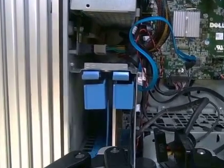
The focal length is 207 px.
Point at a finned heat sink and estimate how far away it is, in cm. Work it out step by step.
Pixel: (187, 24)
Opposite edges: (186, 10), (186, 37)
Span in the image = 37 - 10 = 27 px
True span ~ 4.3 cm
Distance = focal length * true span / span in the image = 207 * 4.3 / 27 = 33.0 cm
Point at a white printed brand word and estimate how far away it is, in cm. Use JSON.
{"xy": [220, 25], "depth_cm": 34.6}
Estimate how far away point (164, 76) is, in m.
0.352
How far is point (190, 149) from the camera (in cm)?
11.9
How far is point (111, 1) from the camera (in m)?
0.194
